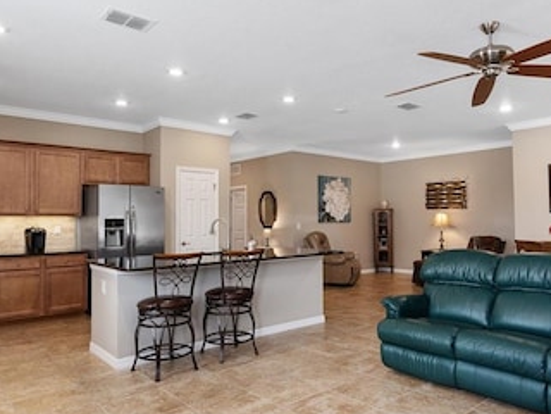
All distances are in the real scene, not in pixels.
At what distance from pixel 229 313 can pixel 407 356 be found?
1.78 m

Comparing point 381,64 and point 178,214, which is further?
point 178,214

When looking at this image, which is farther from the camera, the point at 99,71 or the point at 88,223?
the point at 88,223

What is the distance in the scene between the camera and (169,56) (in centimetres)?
422

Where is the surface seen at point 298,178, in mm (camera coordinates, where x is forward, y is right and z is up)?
(9314, 508, 569)

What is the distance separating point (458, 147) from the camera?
918 cm

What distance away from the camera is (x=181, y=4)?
3.27m

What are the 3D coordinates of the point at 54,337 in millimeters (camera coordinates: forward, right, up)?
(5140, -2445, -1458)

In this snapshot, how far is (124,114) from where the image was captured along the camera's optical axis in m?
6.39

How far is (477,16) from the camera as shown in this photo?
3.33 m

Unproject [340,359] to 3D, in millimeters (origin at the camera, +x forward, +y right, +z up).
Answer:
(4126, 611, -1423)

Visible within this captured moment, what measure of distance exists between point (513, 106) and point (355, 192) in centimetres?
479

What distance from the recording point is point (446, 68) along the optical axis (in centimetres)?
437

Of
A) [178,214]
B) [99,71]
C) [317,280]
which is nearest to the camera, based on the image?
[99,71]

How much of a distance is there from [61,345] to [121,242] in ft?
5.56

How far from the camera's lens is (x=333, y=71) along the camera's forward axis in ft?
15.1

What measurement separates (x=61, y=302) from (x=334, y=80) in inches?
176

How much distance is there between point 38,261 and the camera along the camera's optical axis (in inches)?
232

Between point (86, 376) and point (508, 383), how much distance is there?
10.8ft

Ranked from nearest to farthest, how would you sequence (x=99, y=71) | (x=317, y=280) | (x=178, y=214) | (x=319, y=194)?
(x=99, y=71) → (x=317, y=280) → (x=178, y=214) → (x=319, y=194)

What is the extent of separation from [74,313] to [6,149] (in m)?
2.28

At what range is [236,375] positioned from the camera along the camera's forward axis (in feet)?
12.5

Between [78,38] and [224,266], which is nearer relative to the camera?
[78,38]
